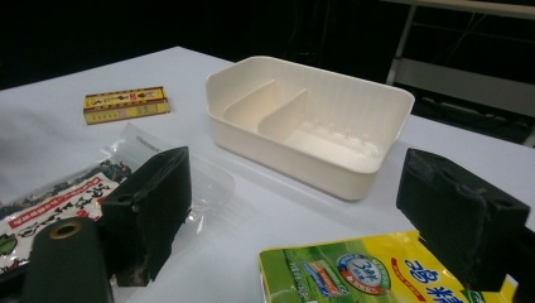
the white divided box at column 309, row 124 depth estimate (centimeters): 42.2
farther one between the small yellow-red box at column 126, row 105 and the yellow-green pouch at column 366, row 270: small yellow-red box
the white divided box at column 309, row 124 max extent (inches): 10.1
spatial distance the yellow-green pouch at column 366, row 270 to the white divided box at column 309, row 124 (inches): 9.7
